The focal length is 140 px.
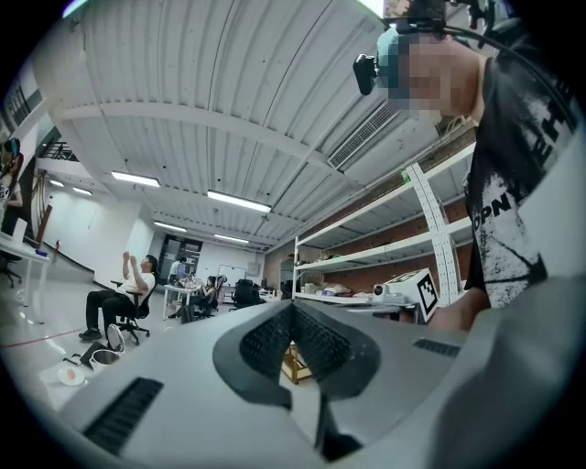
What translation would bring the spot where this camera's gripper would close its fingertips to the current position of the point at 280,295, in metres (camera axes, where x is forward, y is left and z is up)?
(3.567, 0.320, -1.663)

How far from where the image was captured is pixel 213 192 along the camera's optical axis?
2.219 m

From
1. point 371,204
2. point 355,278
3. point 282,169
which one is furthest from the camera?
point 282,169

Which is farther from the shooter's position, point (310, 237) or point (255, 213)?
point (255, 213)

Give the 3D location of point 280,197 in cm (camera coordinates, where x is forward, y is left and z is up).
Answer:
(297.0, 24.5, 81.4)

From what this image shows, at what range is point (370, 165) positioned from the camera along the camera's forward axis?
1556 mm

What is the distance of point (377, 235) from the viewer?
1.719 m

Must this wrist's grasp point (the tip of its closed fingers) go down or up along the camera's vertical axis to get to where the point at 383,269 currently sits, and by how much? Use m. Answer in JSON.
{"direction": "down", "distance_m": 0.404}

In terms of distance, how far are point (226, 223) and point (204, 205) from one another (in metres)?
1.172

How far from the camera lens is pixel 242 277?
5056 millimetres

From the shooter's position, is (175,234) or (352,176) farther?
(175,234)

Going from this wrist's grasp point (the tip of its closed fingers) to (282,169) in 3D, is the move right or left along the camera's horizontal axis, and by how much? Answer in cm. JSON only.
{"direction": "left", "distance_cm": 16.6}

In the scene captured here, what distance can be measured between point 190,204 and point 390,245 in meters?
4.398

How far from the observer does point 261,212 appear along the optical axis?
3520 mm

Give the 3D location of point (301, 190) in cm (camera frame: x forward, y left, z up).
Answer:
(271.7, -20.0, 87.9)

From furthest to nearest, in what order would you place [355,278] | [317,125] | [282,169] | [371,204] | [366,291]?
1. [282,169]
2. [355,278]
3. [366,291]
4. [317,125]
5. [371,204]

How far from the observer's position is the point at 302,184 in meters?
2.550

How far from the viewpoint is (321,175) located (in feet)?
7.475

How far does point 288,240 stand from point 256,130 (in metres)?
3.332

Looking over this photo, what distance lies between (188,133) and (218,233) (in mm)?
3718

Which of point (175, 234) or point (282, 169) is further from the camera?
point (175, 234)

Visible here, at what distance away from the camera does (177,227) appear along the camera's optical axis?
12.448 feet

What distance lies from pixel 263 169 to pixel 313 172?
34.07 inches

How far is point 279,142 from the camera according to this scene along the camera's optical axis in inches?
61.83

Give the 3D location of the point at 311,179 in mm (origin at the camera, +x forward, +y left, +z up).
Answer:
(2389, -362, 1003)

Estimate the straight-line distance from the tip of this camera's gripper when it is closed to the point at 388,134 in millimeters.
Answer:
1883

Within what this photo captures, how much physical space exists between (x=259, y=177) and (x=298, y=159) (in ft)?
2.653
